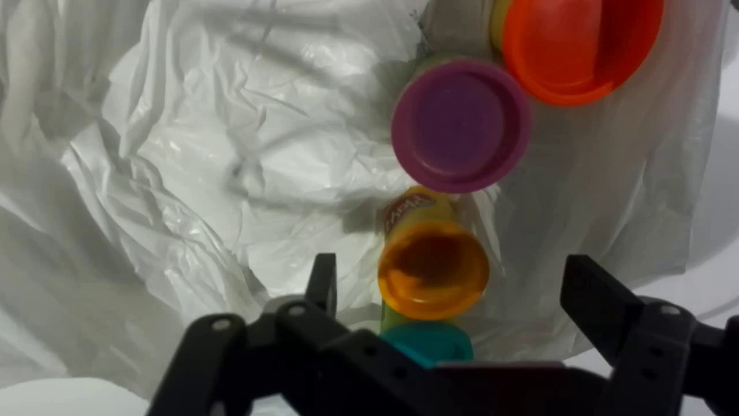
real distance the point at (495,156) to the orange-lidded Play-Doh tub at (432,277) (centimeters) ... 6.4
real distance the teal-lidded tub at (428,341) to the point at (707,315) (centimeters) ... 21.6
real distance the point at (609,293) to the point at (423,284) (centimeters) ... 8.3
